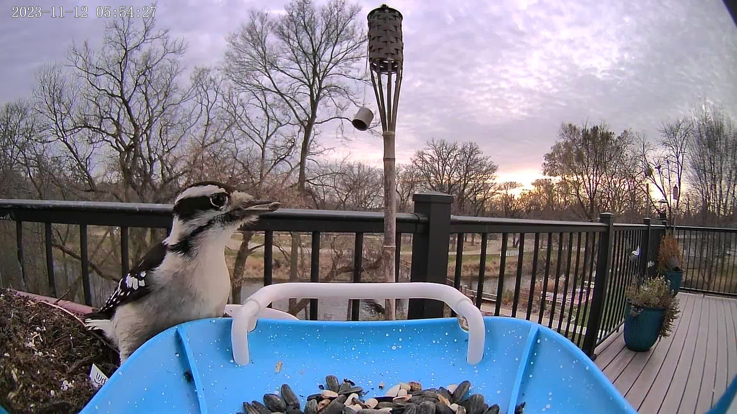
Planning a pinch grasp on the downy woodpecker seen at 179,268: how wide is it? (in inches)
about 1.9 in
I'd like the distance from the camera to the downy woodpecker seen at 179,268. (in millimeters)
about 213 mm
